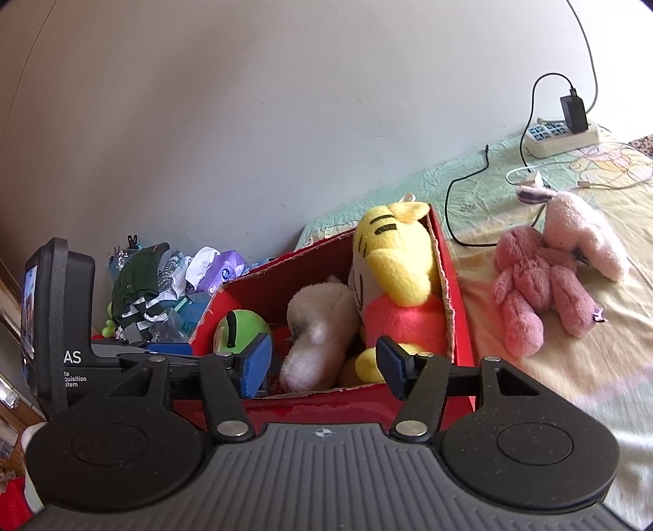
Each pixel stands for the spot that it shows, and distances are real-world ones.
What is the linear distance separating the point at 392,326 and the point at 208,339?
0.25 metres

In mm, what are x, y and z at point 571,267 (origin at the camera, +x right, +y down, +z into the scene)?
(243, 2, 227)

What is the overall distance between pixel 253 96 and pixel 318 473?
712 mm

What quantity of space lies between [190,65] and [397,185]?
1.886 ft

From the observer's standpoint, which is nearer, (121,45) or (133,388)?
(133,388)

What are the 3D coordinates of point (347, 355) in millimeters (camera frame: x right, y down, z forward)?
(21, 84, 277)

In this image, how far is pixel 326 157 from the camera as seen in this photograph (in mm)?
671

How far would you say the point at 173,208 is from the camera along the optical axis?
2.668 feet

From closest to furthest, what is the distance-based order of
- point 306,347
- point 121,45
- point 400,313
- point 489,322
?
point 400,313 < point 306,347 < point 489,322 < point 121,45

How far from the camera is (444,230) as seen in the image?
1.483 ft

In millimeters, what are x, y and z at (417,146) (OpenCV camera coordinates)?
(206, -265, 619)

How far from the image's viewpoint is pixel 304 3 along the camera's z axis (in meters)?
0.45

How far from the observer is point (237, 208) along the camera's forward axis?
2.577 feet

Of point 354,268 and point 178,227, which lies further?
point 178,227

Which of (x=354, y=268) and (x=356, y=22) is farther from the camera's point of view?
(x=356, y=22)

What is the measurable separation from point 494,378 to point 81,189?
4.027 feet

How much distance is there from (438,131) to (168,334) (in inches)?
29.68

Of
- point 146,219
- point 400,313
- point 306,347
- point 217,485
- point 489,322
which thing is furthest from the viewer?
point 146,219

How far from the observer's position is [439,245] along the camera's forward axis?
0.23 metres

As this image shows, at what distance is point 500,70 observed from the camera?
0.47 m

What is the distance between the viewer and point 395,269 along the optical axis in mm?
192

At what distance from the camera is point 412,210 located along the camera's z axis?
229mm

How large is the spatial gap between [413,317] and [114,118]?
927 mm
